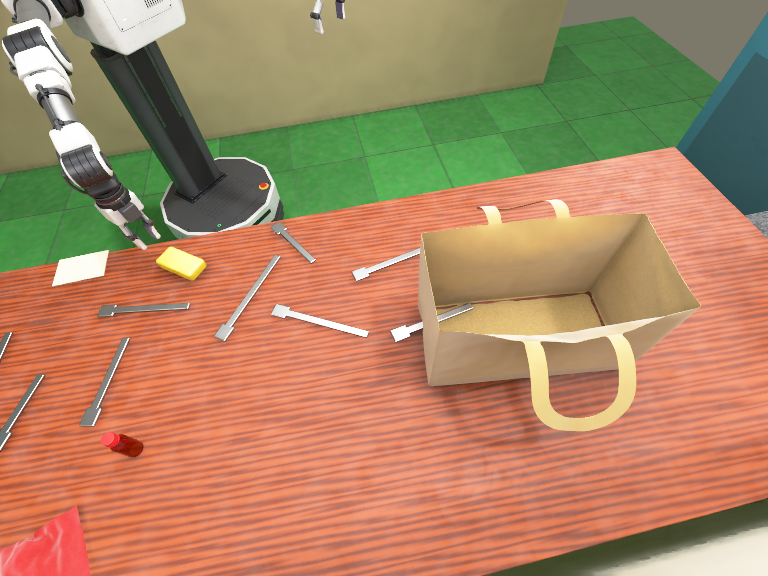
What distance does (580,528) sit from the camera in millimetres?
680

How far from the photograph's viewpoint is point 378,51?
239.9 cm

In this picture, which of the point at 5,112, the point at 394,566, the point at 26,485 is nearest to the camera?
the point at 394,566

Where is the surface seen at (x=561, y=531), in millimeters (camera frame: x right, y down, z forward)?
(308, 422, 679)

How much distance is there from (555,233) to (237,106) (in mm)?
2385

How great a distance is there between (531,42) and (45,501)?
3.146 m

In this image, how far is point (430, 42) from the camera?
95.33 inches

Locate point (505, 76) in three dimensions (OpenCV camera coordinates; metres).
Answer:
(0.842, -1.465, 2.713)

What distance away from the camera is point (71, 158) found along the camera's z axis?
0.761 m

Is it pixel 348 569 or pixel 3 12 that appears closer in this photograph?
pixel 348 569

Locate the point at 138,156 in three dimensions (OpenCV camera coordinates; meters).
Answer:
(-1.603, -0.859, 2.558)

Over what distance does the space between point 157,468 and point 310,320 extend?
41.7 centimetres

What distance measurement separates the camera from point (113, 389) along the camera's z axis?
2.821 feet

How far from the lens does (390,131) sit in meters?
2.585

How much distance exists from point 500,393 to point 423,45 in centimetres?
235.8

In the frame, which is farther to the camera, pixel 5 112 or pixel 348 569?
pixel 5 112

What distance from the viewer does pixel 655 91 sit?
270.1 centimetres

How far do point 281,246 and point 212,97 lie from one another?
1.881 m

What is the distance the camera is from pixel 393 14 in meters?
2.251

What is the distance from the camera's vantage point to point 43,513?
0.731 m

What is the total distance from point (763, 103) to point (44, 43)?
211.2cm

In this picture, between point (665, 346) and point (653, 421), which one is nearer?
point (653, 421)

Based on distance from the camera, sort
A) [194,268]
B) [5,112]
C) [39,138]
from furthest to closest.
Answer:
[39,138], [5,112], [194,268]
